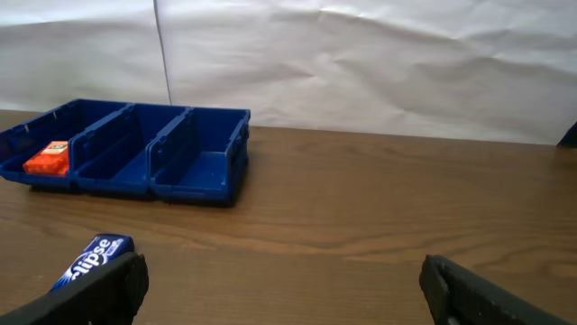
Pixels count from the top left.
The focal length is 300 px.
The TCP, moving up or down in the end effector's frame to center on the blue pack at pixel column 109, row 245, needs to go 5.2 inches down.
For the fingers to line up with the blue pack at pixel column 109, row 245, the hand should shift 7.0 inches left.
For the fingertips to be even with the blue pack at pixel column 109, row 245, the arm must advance 5.6 inches.
